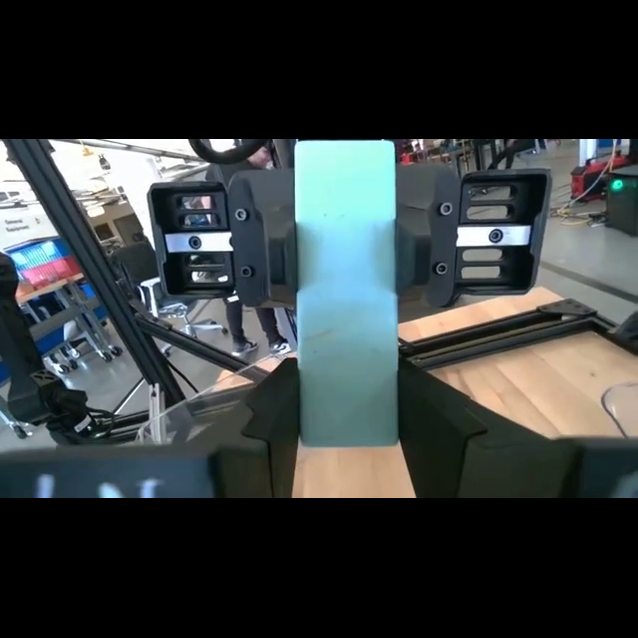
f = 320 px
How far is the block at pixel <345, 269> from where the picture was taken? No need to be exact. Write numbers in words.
Four inches.
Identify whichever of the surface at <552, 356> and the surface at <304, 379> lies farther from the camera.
The surface at <552, 356>.
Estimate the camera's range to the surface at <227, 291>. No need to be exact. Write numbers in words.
Seven inches.
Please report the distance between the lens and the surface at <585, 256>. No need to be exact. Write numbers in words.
One hundred two inches.
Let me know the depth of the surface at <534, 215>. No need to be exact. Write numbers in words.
Six inches.
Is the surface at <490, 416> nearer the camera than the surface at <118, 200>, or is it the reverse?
The surface at <490, 416>.
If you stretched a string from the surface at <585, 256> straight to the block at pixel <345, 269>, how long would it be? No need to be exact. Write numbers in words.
One hundred thirty-one inches.
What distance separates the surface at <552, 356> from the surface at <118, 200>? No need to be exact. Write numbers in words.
One hundred ninety-one inches.
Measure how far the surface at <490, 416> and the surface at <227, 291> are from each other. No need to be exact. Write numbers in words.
Five inches.
